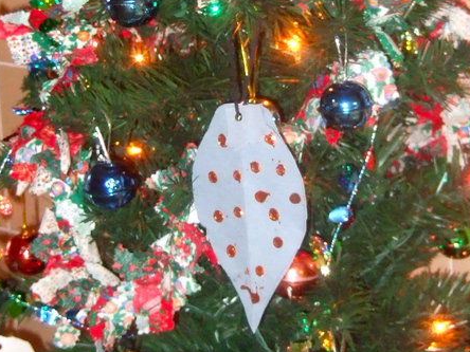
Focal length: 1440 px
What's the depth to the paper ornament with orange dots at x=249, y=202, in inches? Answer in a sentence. From where the picture was taken, the paper ornament with orange dots at x=249, y=202 is about 36.2 inches away.
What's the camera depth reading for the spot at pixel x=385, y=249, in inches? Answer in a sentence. Seen from the camera, the spot at pixel x=385, y=249 lies at a depth of 40.1 inches.
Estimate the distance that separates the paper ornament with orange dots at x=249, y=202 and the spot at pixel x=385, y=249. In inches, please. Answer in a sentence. The direct distance between the paper ornament with orange dots at x=249, y=202 and the spot at pixel x=385, y=249 works out to 5.8 inches.
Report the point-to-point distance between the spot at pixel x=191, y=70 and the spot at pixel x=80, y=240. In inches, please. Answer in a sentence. Going straight from the spot at pixel x=191, y=70 to the spot at pixel x=80, y=240 covers 5.8 inches.
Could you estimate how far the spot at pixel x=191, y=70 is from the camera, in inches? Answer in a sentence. In this image, the depth of the spot at pixel x=191, y=70 is roughly 40.3 inches.
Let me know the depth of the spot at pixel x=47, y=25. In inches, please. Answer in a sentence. In this image, the depth of the spot at pixel x=47, y=25 is roughly 40.8 inches.
